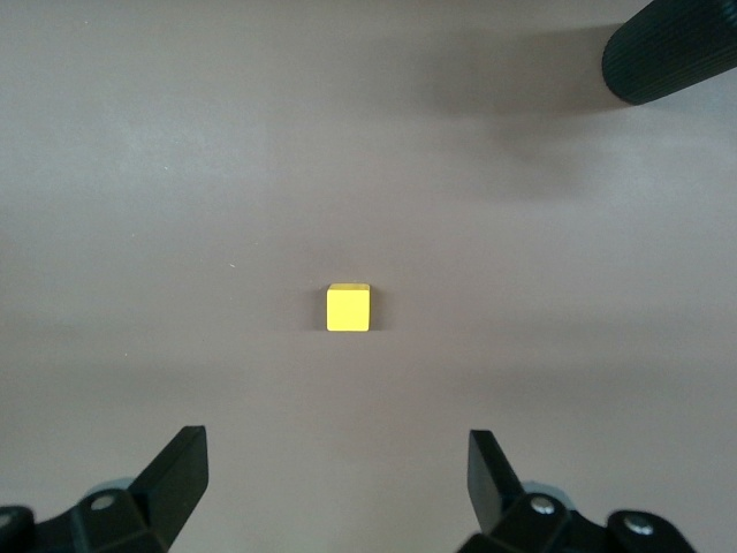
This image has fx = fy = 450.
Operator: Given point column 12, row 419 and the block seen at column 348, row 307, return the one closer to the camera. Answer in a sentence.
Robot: Of point column 12, row 419 and the block seen at column 348, row 307, nearest the camera position is the block seen at column 348, row 307.
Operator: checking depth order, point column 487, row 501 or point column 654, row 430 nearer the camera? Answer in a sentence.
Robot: Out of point column 487, row 501 and point column 654, row 430, closest to the camera is point column 487, row 501.
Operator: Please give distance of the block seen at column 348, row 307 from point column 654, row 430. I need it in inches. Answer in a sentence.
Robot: The real-world distance between the block seen at column 348, row 307 and point column 654, row 430 is approximately 17.5 in.
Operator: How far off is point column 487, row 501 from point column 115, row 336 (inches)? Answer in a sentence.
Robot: The straight-line distance between point column 115, row 336 and point column 487, row 501 is 23.2 in.
